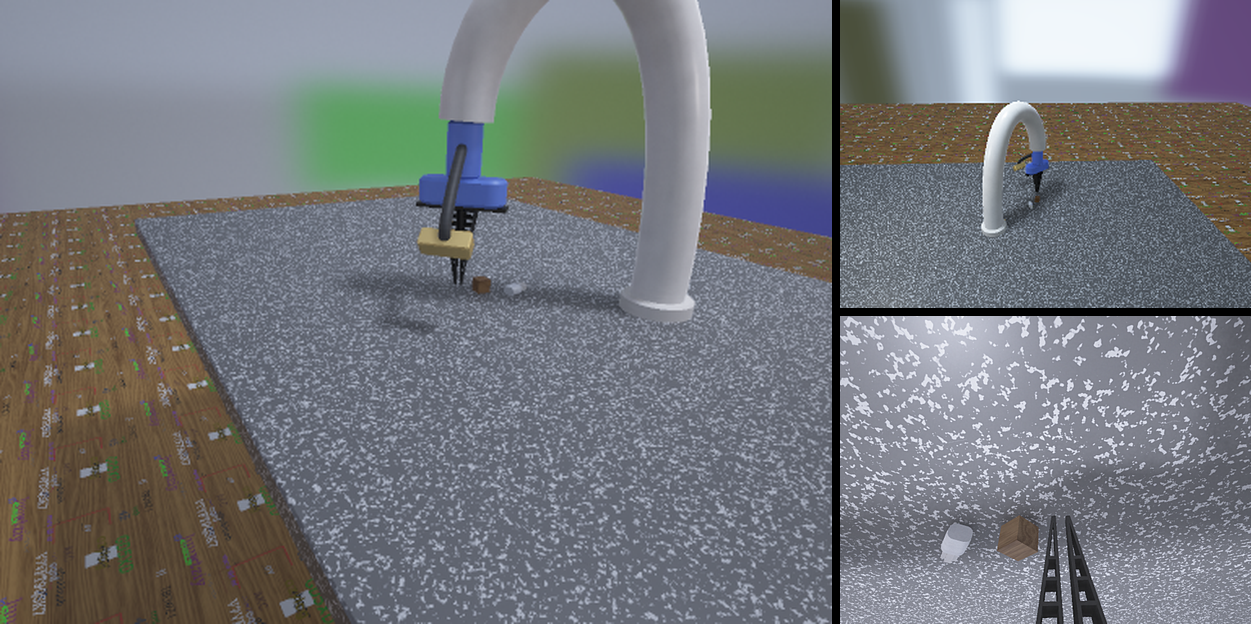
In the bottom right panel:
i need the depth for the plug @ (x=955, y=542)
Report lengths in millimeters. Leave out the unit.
146
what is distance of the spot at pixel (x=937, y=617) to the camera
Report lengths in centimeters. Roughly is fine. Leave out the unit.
29
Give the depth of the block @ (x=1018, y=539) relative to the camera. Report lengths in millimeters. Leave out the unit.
135
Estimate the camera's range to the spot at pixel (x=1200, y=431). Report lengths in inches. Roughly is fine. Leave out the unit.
4
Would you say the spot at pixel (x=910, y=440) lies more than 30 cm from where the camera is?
No
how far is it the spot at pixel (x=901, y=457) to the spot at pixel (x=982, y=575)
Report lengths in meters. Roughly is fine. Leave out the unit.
0.14
